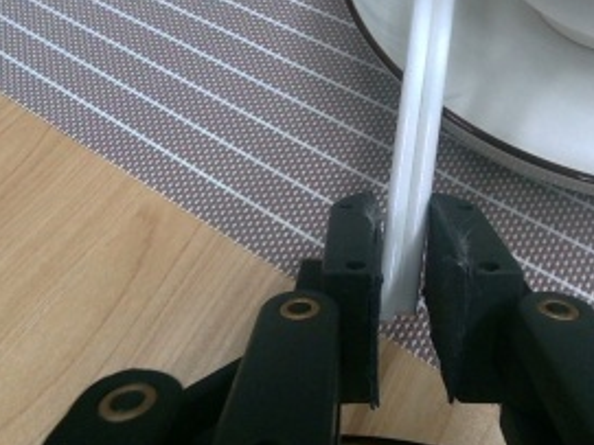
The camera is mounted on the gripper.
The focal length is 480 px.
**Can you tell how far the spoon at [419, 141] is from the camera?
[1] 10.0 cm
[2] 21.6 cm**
[1] 10.0 cm

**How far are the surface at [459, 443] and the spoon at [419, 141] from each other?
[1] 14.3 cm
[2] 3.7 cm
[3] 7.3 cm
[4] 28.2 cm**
[3] 7.3 cm

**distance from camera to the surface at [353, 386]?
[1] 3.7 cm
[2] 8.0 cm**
[2] 8.0 cm

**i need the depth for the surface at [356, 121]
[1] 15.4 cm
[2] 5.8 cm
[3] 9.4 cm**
[1] 15.4 cm

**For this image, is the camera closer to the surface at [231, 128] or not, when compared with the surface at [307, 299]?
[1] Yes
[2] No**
[2] No

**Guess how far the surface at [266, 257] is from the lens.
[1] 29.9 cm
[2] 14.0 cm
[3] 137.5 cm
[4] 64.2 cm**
[2] 14.0 cm

